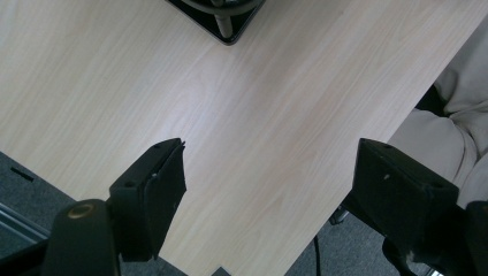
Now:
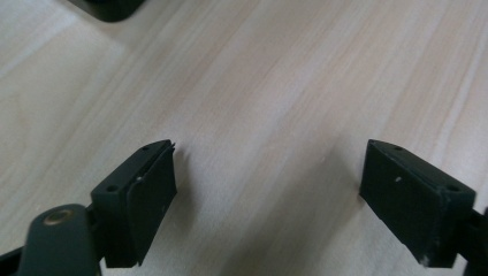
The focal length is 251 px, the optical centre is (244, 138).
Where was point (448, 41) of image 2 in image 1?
[357, 57]
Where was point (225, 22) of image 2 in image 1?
[271, 46]
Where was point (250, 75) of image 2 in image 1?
[279, 69]
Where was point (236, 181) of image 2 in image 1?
[273, 107]
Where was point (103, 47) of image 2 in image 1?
[226, 56]
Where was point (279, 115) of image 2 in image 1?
[288, 85]
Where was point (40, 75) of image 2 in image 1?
[205, 67]
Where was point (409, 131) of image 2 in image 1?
[333, 92]
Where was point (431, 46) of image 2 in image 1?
[350, 58]
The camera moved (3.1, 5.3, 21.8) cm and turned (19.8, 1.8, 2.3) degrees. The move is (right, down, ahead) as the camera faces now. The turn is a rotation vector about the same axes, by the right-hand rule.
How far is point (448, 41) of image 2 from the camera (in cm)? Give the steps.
Match in image 1: (357, 57)
Lens distortion: small
Without the rotation = (357, 57) rotated by (-19.8, -1.8, -2.3) degrees = (341, 143)
Disparity in x = 341 - 448 = -107 px
Pixels from centre = 341 - 244 = 97 px
Depth = (focal length · move right - pixels from centre · move ahead) / disparity = (251 · 3.1 - 97 · 21.8) / (-107) = (778.1 - 2114.6) / (-107) = -1336.5 / (-107) = 12.5 cm
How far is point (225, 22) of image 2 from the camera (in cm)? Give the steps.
Match in image 1: (271, 46)
Lens distortion: small
Without the rotation = (271, 46) rotated by (-19.8, -1.8, -2.3) degrees = (260, 136)
Disparity in y = 136 - 22 = 114 px
Pixels from centre = 136 - 138 = -2 px
Depth = (focal length · move down - pixels from centre · move ahead) / disparity = (251 · 5.3 - (-2) · 21.8) / 114 = (1330.3 - (-43.6)) / 114 = 1373.9 / 114 = 12.1 cm
